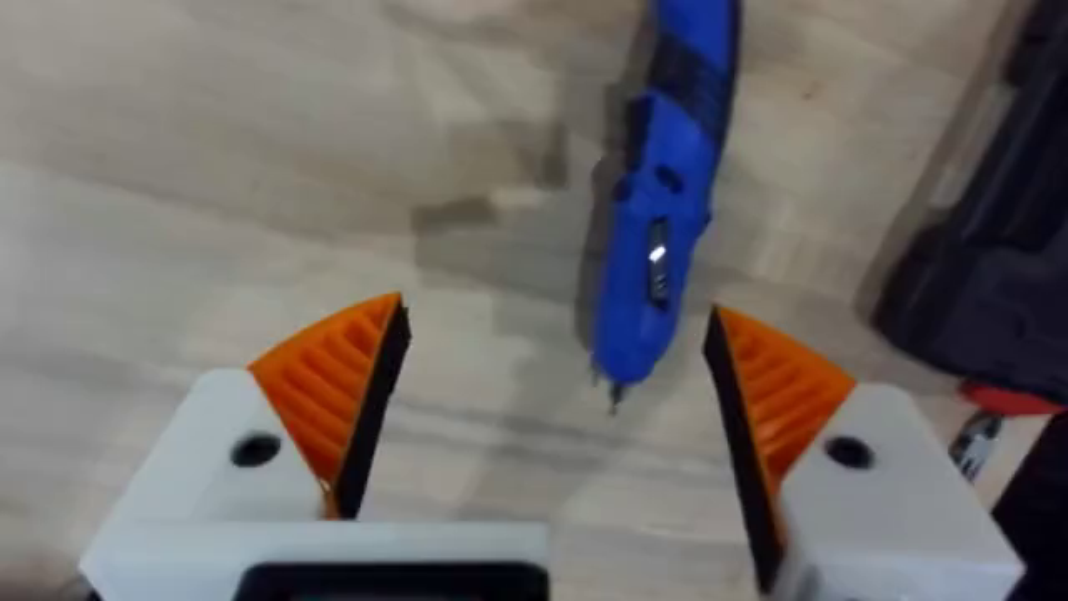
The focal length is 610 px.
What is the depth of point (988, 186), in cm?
34.1
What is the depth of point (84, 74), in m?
0.296
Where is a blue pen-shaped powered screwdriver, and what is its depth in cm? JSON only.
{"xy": [680, 111], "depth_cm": 30.3}
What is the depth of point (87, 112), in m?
0.300
